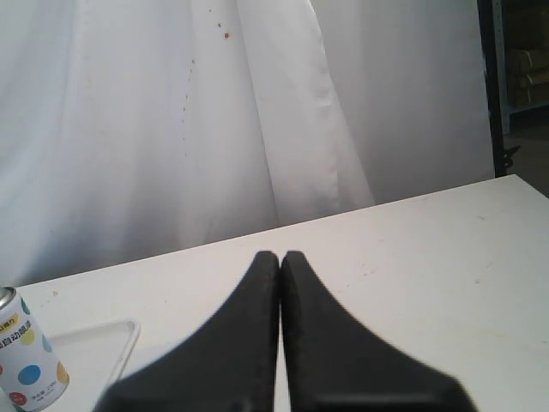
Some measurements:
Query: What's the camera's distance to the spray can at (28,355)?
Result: The spray can at (28,355) sits about 0.437 m away.
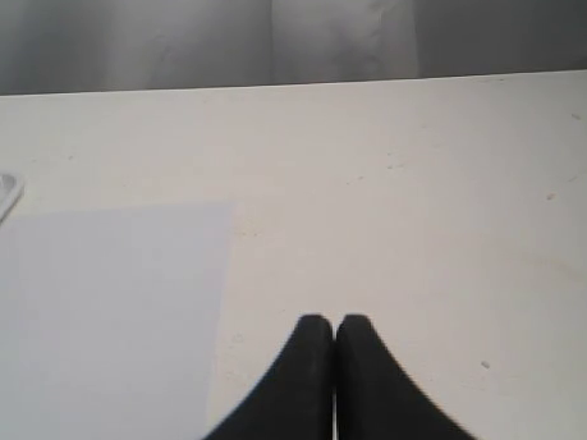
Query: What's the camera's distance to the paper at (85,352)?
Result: The paper at (85,352) sits about 0.368 m away.
